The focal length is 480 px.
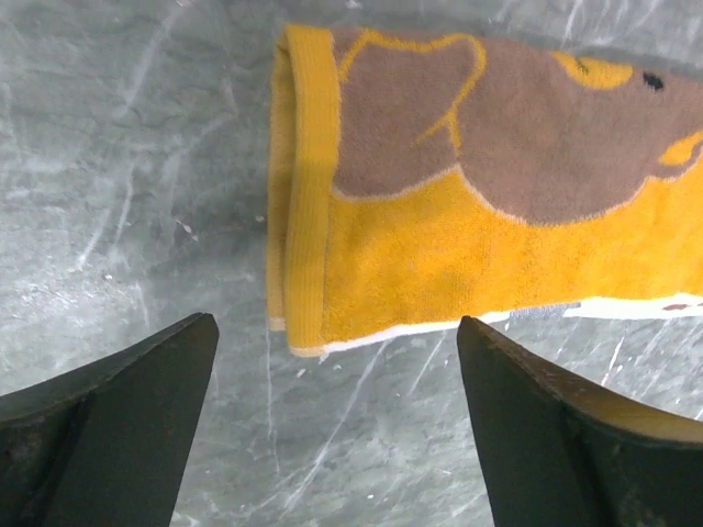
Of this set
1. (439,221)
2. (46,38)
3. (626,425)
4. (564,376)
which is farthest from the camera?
(439,221)

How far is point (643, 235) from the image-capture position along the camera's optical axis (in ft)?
0.789

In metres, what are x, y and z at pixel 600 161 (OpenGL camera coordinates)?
(0.113, 0.046, -0.213)

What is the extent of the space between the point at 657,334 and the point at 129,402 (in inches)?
12.39

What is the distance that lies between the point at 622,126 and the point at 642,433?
0.619 feet

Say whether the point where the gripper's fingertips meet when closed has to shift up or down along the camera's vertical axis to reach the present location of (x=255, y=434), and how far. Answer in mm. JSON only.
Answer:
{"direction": "down", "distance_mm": 61}

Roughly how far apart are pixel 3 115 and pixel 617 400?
0.179 meters

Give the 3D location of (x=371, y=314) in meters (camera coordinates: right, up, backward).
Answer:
(0.009, -0.022, -0.201)

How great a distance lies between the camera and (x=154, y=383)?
0.103 metres

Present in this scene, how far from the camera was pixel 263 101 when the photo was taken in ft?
0.550

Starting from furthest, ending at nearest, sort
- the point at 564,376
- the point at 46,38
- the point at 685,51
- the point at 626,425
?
the point at 685,51 > the point at 46,38 > the point at 564,376 > the point at 626,425

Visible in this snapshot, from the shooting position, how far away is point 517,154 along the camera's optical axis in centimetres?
19.7

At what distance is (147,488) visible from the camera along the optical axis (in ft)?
0.330

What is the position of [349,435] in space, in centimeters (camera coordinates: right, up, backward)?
(-0.1, -8.7, -24.0)

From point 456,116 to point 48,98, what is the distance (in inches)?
5.46

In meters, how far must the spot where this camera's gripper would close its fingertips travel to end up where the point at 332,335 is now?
0.048

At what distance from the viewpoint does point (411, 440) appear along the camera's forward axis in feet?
0.841

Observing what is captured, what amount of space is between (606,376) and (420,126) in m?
0.217

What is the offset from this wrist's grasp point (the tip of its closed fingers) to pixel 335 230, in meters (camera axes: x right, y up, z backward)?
(-0.001, 0.031, -0.031)

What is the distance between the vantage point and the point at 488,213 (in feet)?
0.667

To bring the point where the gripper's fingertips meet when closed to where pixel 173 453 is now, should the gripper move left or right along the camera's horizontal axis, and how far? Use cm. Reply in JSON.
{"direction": "left", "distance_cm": 3.8}

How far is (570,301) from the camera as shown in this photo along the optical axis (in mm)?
244

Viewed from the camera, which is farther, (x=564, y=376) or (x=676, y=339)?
(x=676, y=339)

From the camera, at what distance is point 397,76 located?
16.8 centimetres

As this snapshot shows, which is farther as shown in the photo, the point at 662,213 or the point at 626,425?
the point at 662,213

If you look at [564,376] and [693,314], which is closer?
[564,376]

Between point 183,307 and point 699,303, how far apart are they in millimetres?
294
